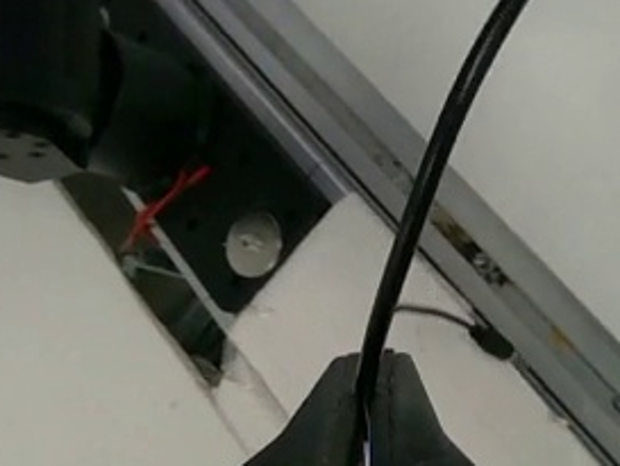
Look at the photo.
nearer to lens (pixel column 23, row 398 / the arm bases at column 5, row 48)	arm bases at column 5, row 48
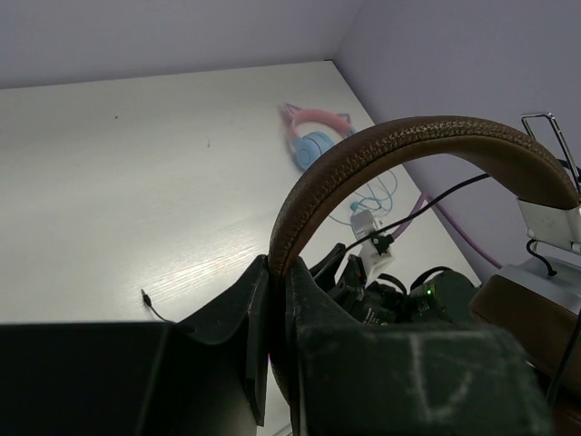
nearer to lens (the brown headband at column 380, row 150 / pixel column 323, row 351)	pixel column 323, row 351
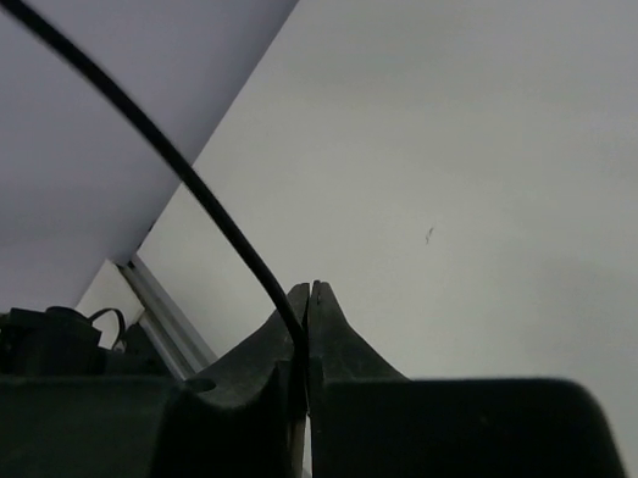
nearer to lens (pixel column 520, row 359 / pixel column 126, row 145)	pixel column 520, row 359
